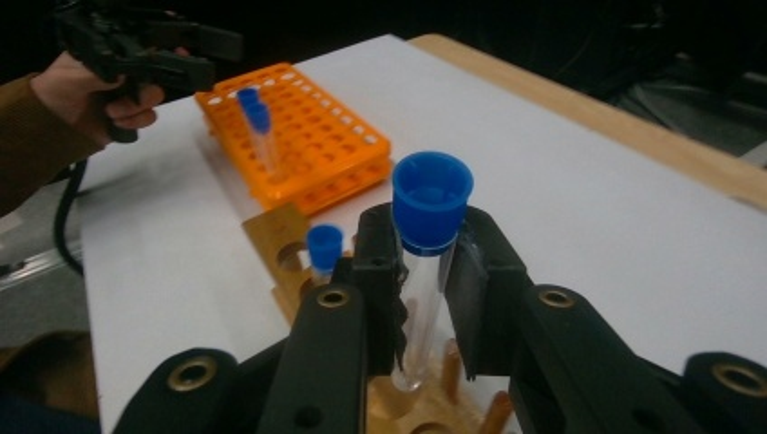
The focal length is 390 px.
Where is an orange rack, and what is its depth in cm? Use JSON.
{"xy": [333, 149], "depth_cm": 35.6}
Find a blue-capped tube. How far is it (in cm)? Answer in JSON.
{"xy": [433, 179], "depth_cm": 7.5}
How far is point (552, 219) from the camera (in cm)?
34.0
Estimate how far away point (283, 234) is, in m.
0.230
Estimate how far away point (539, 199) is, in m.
0.360
